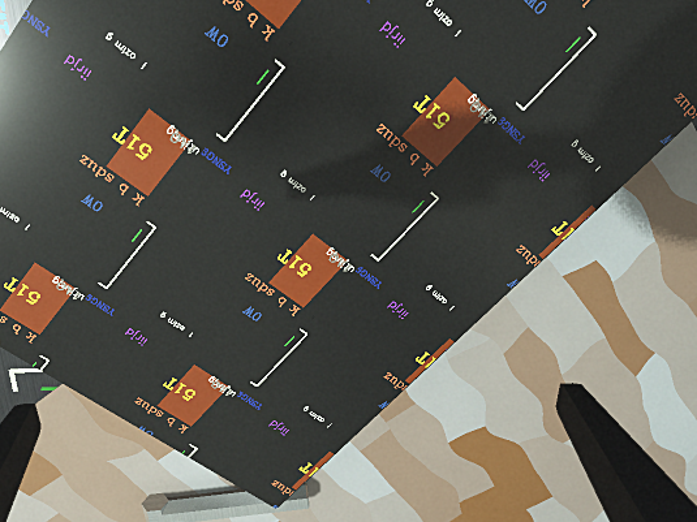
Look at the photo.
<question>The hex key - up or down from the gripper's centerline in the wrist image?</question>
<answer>down</answer>
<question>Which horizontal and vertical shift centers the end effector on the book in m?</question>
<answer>0.002 left, then 0.004 up</answer>
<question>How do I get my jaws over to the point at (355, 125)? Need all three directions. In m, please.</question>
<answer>0.017 right, then 0.021 up, then 0.085 forward</answer>
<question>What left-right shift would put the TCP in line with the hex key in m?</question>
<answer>0.029 left</answer>
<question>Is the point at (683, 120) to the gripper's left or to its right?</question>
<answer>right</answer>
